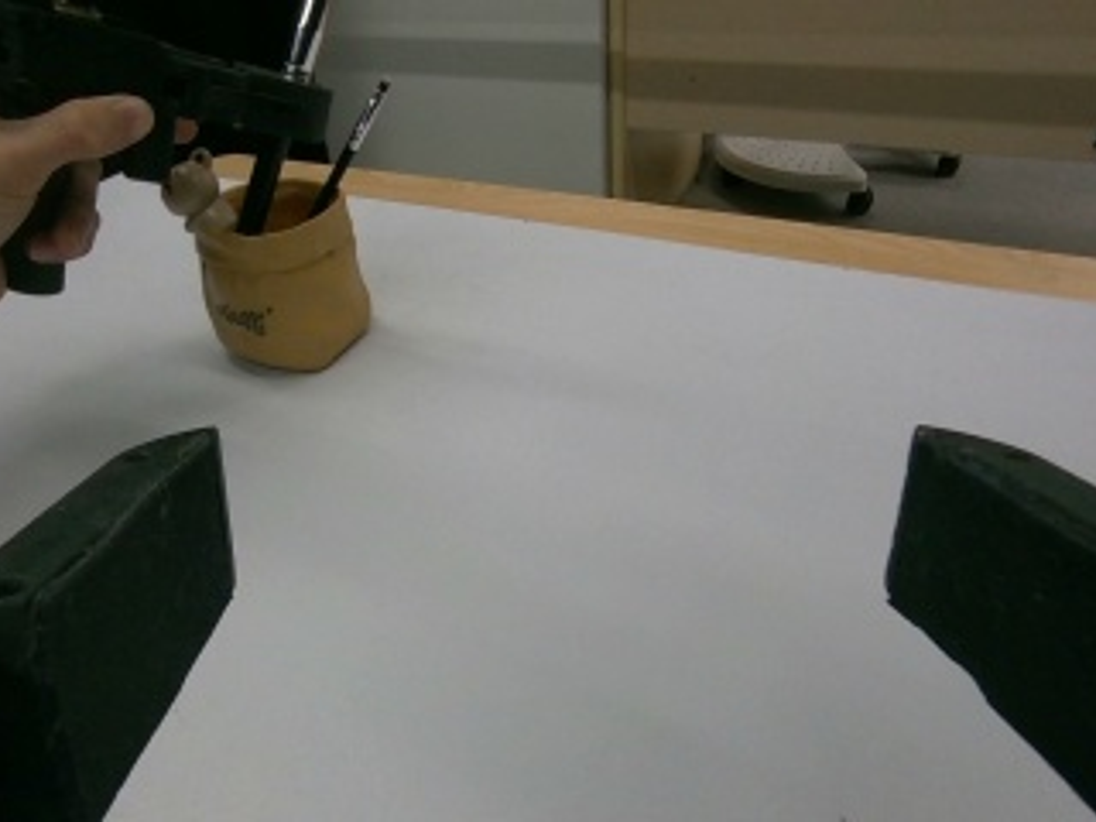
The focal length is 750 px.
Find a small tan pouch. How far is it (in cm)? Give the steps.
Position in the image: (289, 299)
Opposite edges: (207, 298), (357, 262)
Apparent size = √((357 − 207)² + (298 − 262)²) = 154 px
Physical size ≈ 7.6 cm
Distance from the camera = focal length × physical size / apparent size = 750 × 7.6 / 154 = 37.0 cm
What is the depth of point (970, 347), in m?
0.343
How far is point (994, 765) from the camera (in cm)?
19.7
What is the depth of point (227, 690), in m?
0.238
